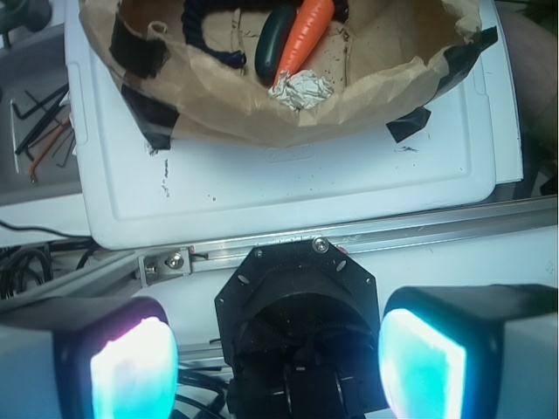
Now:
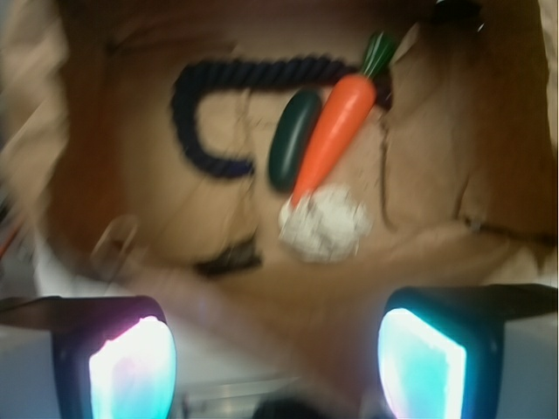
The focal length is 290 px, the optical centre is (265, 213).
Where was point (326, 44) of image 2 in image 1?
out of view
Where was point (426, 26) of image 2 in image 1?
out of view
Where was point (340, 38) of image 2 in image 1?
out of view
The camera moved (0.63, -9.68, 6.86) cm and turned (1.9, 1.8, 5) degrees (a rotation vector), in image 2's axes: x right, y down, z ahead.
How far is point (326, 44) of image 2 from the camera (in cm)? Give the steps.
Same point in image 1: out of view, so can't triangulate
Depth by eye ≈ 21.5 cm
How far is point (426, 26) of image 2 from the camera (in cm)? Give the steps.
Same point in image 1: out of view, so can't triangulate
Depth by eye ≈ 20.5 cm
